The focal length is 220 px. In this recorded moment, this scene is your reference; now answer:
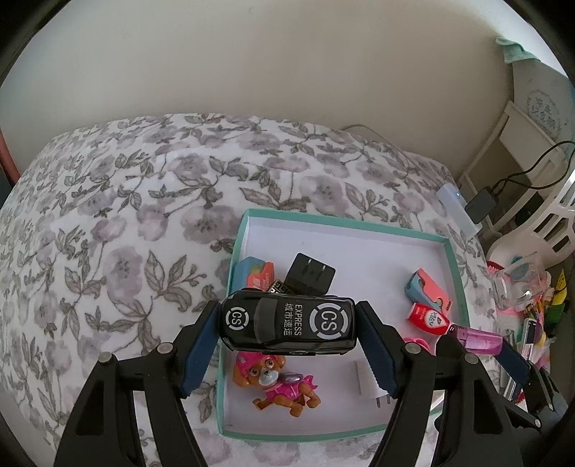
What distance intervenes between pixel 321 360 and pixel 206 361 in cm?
14.6

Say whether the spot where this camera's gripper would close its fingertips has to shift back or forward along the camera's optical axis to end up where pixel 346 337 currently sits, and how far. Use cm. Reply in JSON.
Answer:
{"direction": "back", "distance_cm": 3.6}

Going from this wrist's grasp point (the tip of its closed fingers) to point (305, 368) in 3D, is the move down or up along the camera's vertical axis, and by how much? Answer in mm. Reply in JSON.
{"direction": "down", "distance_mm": 82}

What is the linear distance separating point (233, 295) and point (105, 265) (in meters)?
0.23

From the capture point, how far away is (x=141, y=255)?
22.6cm

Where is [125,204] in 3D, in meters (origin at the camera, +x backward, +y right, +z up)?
(-0.259, -0.237, 0.062)

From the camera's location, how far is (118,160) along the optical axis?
1.005ft

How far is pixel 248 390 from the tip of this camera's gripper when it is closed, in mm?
113

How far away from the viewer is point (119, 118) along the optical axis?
400 mm

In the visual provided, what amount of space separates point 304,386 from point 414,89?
1.799 ft

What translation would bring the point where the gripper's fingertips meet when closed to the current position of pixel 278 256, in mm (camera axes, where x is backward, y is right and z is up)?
(-117, -9, 24)

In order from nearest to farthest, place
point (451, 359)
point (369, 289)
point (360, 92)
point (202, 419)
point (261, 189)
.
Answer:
point (451, 359)
point (202, 419)
point (369, 289)
point (261, 189)
point (360, 92)

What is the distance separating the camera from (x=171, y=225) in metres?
0.25

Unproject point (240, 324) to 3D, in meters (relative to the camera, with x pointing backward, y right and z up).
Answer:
(-0.097, -0.022, -0.036)

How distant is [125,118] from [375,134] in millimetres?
650

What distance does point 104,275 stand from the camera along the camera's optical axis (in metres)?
0.20

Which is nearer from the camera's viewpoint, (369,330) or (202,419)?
(369,330)

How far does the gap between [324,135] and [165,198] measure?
31.4cm

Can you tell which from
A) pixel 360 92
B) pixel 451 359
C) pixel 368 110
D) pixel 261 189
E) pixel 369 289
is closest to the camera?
pixel 451 359

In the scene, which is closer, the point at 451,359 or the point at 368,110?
the point at 451,359

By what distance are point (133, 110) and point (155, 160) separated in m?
0.29

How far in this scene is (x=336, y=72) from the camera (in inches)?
13.02

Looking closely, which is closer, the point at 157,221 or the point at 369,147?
the point at 157,221

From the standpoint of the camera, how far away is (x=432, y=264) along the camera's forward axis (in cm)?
27.1

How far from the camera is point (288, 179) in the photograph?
307 mm

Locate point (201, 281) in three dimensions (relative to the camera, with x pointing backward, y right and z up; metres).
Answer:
(-0.223, -0.091, -0.037)

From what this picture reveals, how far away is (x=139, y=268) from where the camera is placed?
218 mm
